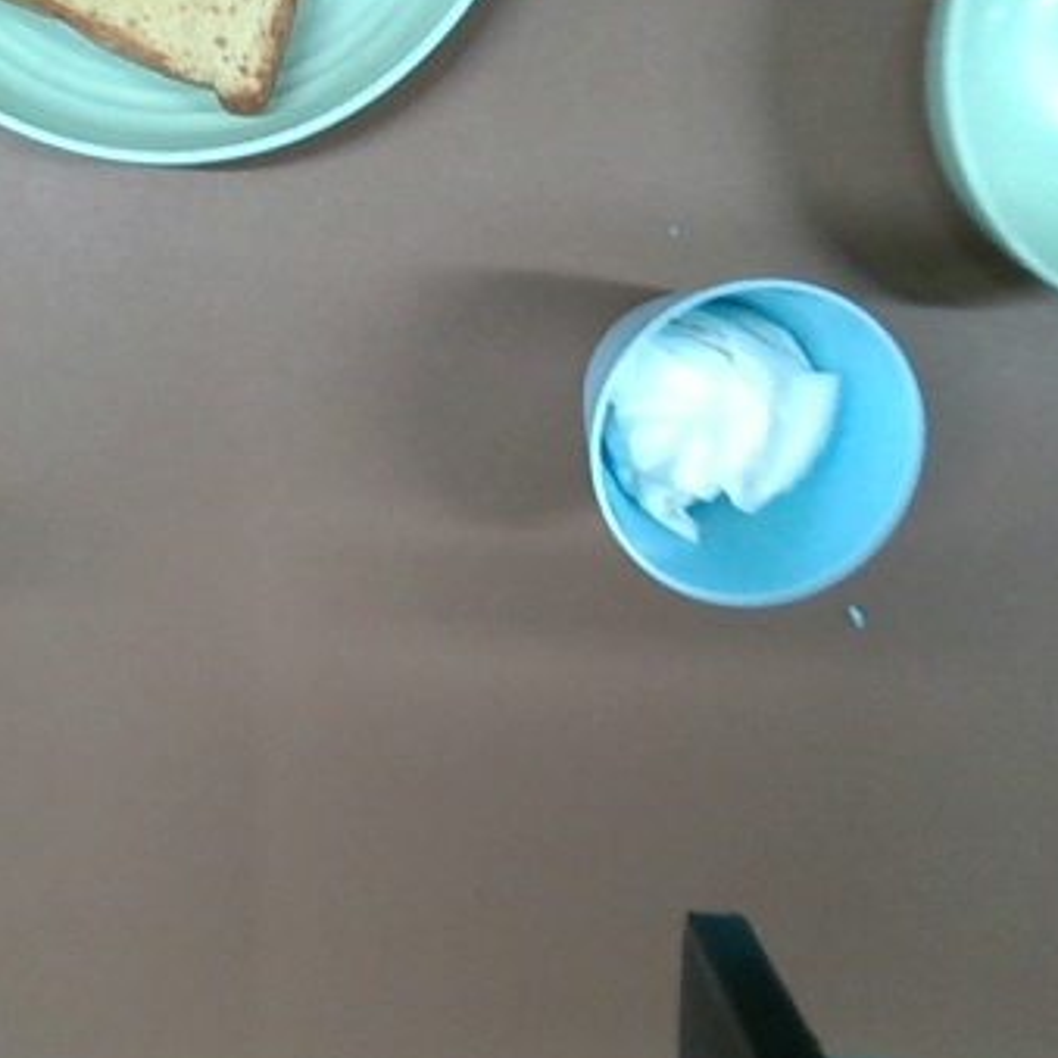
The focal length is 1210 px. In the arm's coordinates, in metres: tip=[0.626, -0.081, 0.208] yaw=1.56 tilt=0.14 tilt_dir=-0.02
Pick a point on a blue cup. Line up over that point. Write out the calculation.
Blue cup: pixel (778, 553)
Where the gripper would land: (370, 562)
Error right in the image ≈ 0.106 m
Error up in the image ≈ 0.018 m
Image right, in the arm's axes = (cos(yaw), sin(yaw)) = (cos(1.56), sin(1.56)) = (0.011, 1.000)
Image up, in the arm's axes = (-sin(yaw), cos(yaw)) = (-1.000, 0.011)
Move = error right × image right + error up × image up = 0.106 × (0.011, 1.000) + 0.018 × (-1.000, 0.011) = (-0.017, 0.106) m
Target = tip + move = (0.626, -0.081) + (-0.017, 0.106) = (0.609, 0.025) m
Length of the move = √((-0.017)² + 0.106²) = 0.107 m
Lined up before the move (within 0.02 m)? 0.107 ≥ 0.02, so no
